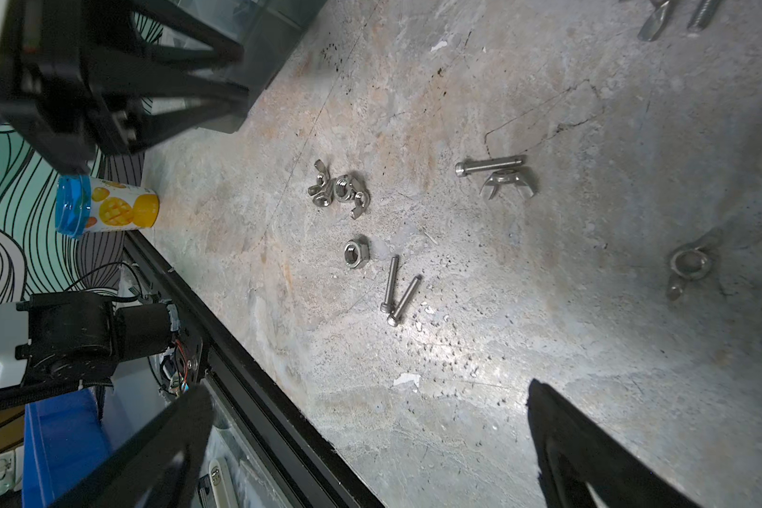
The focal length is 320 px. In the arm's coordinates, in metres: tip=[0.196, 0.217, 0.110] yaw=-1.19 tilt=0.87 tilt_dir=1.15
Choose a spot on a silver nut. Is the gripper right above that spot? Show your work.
Silver nut: pixel (355, 249)
Going straight down, the gripper lands at: (486, 338)
Offset right in the picture ~ -0.095 m
Offset up in the picture ~ 0.049 m
Picture right, in the arm's axes = (cos(yaw), sin(yaw)) = (cos(-1.19), sin(-1.19)) = (0.372, -0.928)
Picture up, in the arm's axes = (-sin(yaw), cos(yaw)) = (0.928, 0.372)
Move = offset right * picture right + offset up * picture up = -0.095 * (0.372, -0.928) + 0.049 * (0.928, 0.372) = (0.010, 0.106) m
Target = tip + move = (0.196, 0.217) + (0.010, 0.106) = (0.206, 0.323) m
Distance to move = sqrt(0.010**2 + 0.106**2) = 0.106 m
Lined up (within 0.02 m)? 0.106 >= 0.02, so no
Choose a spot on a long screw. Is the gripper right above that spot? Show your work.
Long screw: pixel (386, 305)
Going straight down, the gripper lands at: (486, 338)
Offset right in the picture ~ -0.063 m
Offset up in the picture ~ 0.012 m
Picture right, in the arm's axes = (cos(yaw), sin(yaw)) = (cos(-1.19), sin(-1.19)) = (0.372, -0.928)
Picture up, in the arm's axes = (-sin(yaw), cos(yaw)) = (0.928, 0.372)
Move = offset right * picture right + offset up * picture up = -0.063 * (0.372, -0.928) + 0.012 * (0.928, 0.372) = (-0.012, 0.063) m
Target = tip + move = (0.196, 0.217) + (-0.012, 0.063) = (0.184, 0.280) m
Distance to move = sqrt((-0.012)**2 + 0.063**2) = 0.064 m
Lined up (within 0.02 m)? 0.064 >= 0.02, so no
